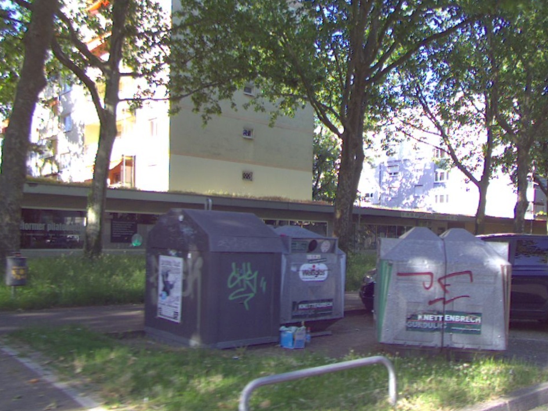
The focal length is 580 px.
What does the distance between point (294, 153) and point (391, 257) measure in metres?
34.4

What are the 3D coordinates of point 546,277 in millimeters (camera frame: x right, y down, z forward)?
(4510, 1146, 9471)

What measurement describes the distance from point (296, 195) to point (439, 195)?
3702cm

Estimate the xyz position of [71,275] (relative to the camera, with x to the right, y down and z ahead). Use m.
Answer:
(-4.05, 1.34, 11.45)

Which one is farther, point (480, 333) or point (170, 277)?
point (170, 277)

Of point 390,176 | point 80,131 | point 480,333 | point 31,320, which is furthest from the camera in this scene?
point 390,176

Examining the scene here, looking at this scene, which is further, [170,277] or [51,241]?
[51,241]

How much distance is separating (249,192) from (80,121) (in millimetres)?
12955

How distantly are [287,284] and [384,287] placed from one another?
1.72m

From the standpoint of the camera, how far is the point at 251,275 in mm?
7482

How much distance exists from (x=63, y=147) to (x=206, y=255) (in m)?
38.4

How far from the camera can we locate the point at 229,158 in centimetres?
3691

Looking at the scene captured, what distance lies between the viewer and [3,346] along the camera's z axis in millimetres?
6620

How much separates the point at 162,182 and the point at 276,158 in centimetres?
887

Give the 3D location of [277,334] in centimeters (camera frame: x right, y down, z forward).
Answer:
(5, 169, 775)

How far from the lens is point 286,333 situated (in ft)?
25.7

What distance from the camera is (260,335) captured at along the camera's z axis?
7555 millimetres

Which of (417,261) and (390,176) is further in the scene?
(390,176)

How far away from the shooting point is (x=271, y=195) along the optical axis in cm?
3471

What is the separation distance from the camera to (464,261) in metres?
6.65

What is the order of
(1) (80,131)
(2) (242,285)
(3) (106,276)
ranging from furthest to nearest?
1. (1) (80,131)
2. (3) (106,276)
3. (2) (242,285)

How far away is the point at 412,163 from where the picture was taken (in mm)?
75572

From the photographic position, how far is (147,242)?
827 centimetres
